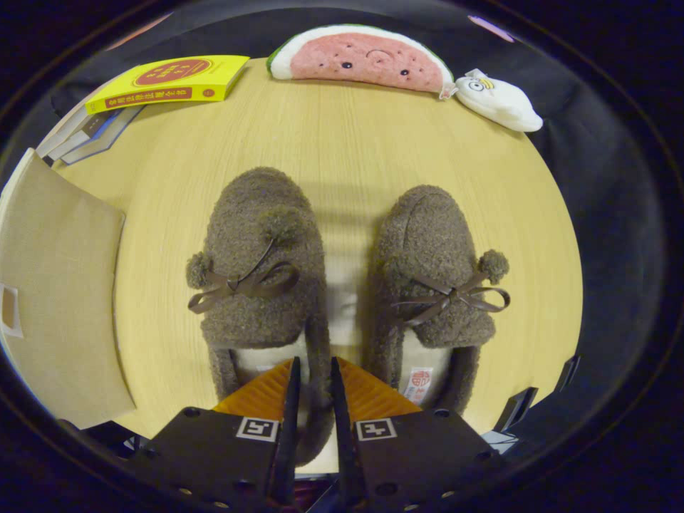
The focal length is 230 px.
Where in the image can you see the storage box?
(53, 298)

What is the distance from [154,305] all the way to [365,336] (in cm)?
19.4

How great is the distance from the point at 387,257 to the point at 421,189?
71 mm

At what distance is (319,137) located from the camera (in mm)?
229

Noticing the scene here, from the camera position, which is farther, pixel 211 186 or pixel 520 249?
pixel 520 249

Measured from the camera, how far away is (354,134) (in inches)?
9.43

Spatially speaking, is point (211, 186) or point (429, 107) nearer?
point (211, 186)

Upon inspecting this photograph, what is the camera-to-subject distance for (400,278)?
0.13 meters

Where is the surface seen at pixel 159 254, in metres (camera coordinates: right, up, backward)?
(-0.168, 0.004, -0.164)

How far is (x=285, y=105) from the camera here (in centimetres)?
23.7

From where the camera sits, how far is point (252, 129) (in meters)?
0.22

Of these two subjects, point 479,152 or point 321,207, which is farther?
point 479,152

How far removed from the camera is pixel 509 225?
0.778ft

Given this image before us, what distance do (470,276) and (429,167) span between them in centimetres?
18.1

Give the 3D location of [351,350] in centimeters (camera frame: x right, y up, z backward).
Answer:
(0.9, -9.1, -17.9)

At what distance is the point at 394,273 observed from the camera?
0.14 meters

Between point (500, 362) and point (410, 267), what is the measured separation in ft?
0.68

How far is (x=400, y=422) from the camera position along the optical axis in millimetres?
61

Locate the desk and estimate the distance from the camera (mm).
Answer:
(347, 143), 233 mm
